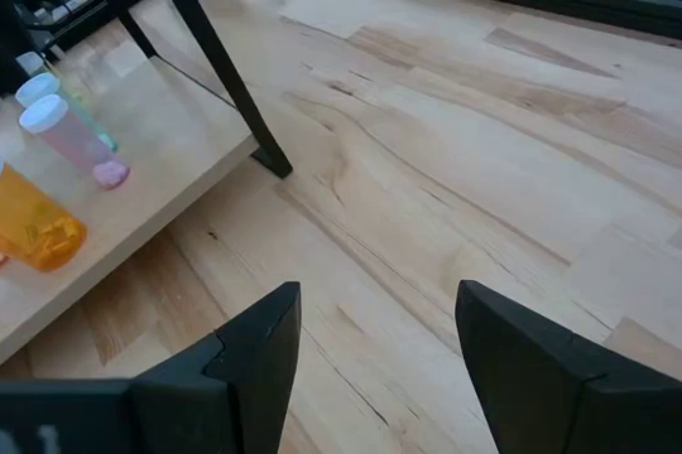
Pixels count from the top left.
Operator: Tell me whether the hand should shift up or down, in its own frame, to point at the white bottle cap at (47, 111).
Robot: up
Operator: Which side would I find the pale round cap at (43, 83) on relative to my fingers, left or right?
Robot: left
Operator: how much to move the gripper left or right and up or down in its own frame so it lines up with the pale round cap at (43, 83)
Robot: left: 199 mm, up: 51 mm
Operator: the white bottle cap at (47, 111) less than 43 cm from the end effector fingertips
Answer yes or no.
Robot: yes
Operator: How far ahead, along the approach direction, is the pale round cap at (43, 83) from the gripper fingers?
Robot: 179 mm
